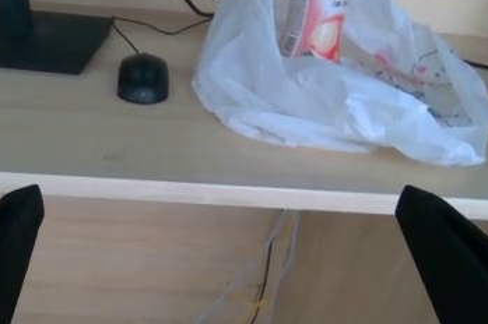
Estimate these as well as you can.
**will need to grip the black computer mouse, how wide is it
Answer in centimeters. Digits only.**
4.9

